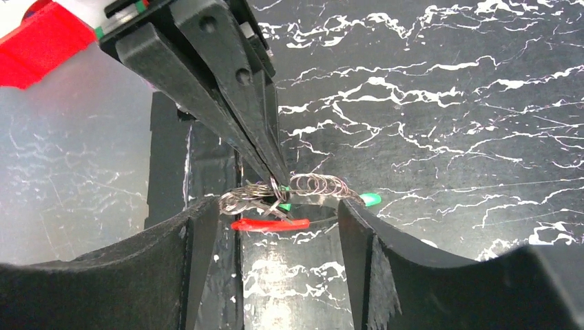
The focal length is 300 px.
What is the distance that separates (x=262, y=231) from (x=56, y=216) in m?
0.289

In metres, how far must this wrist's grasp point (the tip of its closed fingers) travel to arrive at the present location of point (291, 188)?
0.060

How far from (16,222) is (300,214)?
394 mm

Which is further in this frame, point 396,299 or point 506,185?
point 506,185

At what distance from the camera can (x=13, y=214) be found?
0.412m

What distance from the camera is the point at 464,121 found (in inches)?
14.07

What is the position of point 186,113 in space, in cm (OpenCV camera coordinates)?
(-14.8, -7.6, 41.5)

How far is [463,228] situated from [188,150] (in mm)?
345

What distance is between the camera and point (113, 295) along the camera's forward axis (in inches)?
2.39

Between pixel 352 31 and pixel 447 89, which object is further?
pixel 352 31

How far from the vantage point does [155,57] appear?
0.449ft

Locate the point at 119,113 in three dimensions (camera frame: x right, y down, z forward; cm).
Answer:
(-25.6, -8.1, 43.8)

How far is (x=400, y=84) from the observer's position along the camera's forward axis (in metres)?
0.385

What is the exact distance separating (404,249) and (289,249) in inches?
10.82

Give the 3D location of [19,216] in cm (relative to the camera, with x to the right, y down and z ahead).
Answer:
(-37.9, 6.7, 41.0)

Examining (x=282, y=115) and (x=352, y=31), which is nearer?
(x=282, y=115)

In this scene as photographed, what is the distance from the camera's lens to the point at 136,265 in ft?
0.229

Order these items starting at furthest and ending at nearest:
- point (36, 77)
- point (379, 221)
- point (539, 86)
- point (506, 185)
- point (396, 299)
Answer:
1. point (36, 77)
2. point (539, 86)
3. point (506, 185)
4. point (379, 221)
5. point (396, 299)

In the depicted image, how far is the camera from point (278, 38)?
43.8cm

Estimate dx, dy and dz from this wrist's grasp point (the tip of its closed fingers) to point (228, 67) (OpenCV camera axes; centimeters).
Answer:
(-2.5, -6.9, 0.4)

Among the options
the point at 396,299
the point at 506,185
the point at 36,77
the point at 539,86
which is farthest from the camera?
the point at 36,77

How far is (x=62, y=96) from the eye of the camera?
467 millimetres

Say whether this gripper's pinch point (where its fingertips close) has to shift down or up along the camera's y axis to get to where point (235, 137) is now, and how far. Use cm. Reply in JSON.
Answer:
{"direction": "up", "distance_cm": 3.6}

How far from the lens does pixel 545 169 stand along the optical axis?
1.073 ft

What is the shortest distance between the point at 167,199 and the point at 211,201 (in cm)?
27.3

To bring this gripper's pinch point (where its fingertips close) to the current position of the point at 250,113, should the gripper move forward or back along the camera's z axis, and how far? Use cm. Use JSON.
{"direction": "forward", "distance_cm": 2.1}

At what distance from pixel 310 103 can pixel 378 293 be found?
0.334 meters
